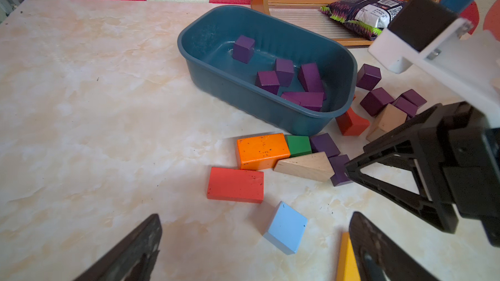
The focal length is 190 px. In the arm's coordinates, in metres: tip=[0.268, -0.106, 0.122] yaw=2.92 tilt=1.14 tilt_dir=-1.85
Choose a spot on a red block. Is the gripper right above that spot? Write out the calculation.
Red block: at (234, 184)
Where the gripper would land: (238, 245)
Error right in the image ≈ -0.008 m
Error up in the image ≈ 0.049 m
Image right, in the arm's axes = (cos(yaw), sin(yaw)) = (cos(2.92), sin(2.92)) = (-0.976, 0.220)
Image up, in the arm's axes = (-sin(yaw), cos(yaw)) = (-0.220, -0.976)
Move = error right × image right + error up × image up = -0.008 × (-0.976, 0.220) + 0.049 × (-0.220, -0.976) = (-0.003, -0.050) m
New position = tip + move = (0.268, -0.106) + (-0.003, -0.050) = (0.265, -0.156) m
Distance to move = √((-0.003)² + (-0.050)²) = 0.050 m
Lined up (within 0.02 m)? 0.050 ≥ 0.02, so no
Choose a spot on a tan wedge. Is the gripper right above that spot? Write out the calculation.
Tan wedge: at (305, 166)
Where the gripper would land: (238, 245)
Error right in the image ≈ 0.069 m
Error up in the image ≈ 0.068 m
Image right, in the arm's axes = (cos(yaw), sin(yaw)) = (cos(2.92), sin(2.92)) = (-0.976, 0.220)
Image up, in the arm's axes = (-sin(yaw), cos(yaw)) = (-0.220, -0.976)
Move = error right × image right + error up × image up = 0.069 × (-0.976, 0.220) + 0.068 × (-0.220, -0.976) = (-0.082, -0.051) m
New position = tip + move = (0.268, -0.106) + (-0.082, -0.051) = (0.186, -0.157) m
Distance to move = √((-0.082)² + (-0.051)²) = 0.097 m
Lined up (within 0.02 m)? 0.097 ≥ 0.02, so no
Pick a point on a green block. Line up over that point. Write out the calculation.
Green block: at (298, 145)
Where the gripper would land: (238, 245)
Error right in the image ≈ 0.071 m
Error up in the image ≈ 0.100 m
Image right, in the arm's axes = (cos(yaw), sin(yaw)) = (cos(2.92), sin(2.92)) = (-0.976, 0.220)
Image up, in the arm's axes = (-sin(yaw), cos(yaw)) = (-0.220, -0.976)
Move = error right × image right + error up × image up = 0.071 × (-0.976, 0.220) + 0.100 × (-0.220, -0.976) = (-0.091, -0.082) m
New position = tip + move = (0.268, -0.106) + (-0.091, -0.082) = (0.177, -0.188) m
Distance to move = √((-0.091)² + (-0.082)²) = 0.122 m
Lined up to begin with (within 0.02 m)? 0.122 ≥ 0.02, so no
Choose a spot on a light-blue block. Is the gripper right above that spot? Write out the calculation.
Light-blue block: at (286, 226)
Where the gripper would land: (238, 245)
Error right in the image ≈ 0.042 m
Error up in the image ≈ 0.011 m
Image right, in the arm's axes = (cos(yaw), sin(yaw)) = (cos(2.92), sin(2.92)) = (-0.976, 0.220)
Image up, in the arm's axes = (-sin(yaw), cos(yaw)) = (-0.220, -0.976)
Move = error right × image right + error up × image up = 0.042 × (-0.976, 0.220) + 0.011 × (-0.220, -0.976) = (-0.043, -0.001) m
New position = tip + move = (0.268, -0.106) + (-0.043, -0.001) = (0.225, -0.107) m
Distance to move = √((-0.043)² + (-0.001)²) = 0.043 m
Lined up (within 0.02 m)? 0.043 ≥ 0.02, so no
